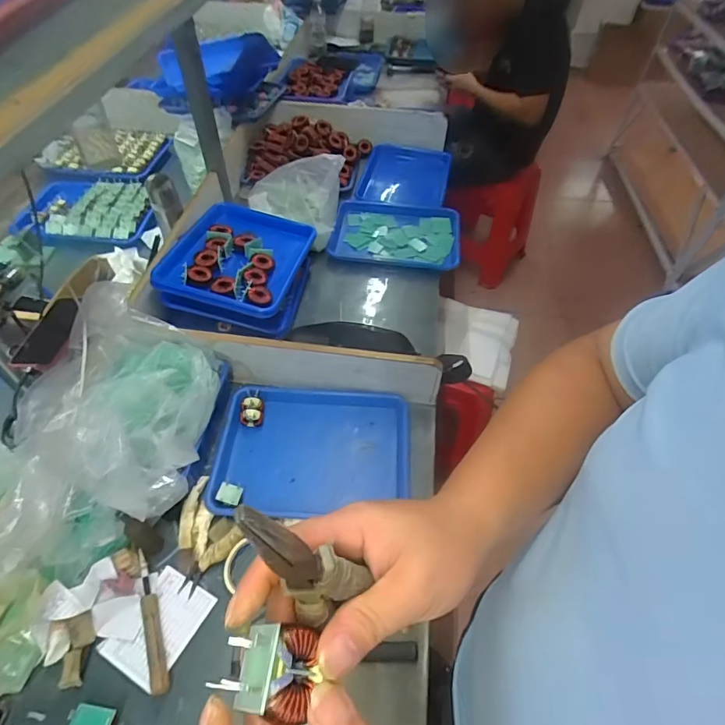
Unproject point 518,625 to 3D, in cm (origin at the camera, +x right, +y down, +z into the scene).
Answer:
(11.0, 18.5, 32.3)

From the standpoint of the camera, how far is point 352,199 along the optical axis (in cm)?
133.5

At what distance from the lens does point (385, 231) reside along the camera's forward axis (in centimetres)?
127.4

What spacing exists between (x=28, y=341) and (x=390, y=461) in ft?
2.261

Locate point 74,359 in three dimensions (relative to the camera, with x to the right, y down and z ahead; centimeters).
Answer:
(-49.2, -0.5, 78.4)

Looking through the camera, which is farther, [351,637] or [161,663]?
[161,663]

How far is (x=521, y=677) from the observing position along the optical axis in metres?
0.309

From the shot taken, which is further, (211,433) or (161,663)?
(211,433)

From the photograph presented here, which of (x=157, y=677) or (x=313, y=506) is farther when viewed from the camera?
(x=313, y=506)

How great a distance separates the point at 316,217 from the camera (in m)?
1.156

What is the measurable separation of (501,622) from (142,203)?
4.214 feet

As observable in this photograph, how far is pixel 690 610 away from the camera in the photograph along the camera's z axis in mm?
230

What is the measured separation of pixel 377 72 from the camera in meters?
1.937

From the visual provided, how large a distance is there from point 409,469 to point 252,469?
0.900 ft

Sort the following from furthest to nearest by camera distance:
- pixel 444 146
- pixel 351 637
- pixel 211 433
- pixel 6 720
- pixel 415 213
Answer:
pixel 444 146, pixel 415 213, pixel 211 433, pixel 6 720, pixel 351 637

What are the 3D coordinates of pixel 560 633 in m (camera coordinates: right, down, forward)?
(0.124, 0.170, 0.288)

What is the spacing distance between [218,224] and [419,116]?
95.3 cm

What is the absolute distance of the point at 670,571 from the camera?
24.2 centimetres

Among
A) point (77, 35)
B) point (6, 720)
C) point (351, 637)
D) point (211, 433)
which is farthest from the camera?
point (211, 433)

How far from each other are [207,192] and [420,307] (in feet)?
2.011

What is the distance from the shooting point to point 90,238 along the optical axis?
3.733ft

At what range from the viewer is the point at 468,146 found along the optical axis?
1761 mm

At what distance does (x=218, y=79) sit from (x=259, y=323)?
87.4 cm
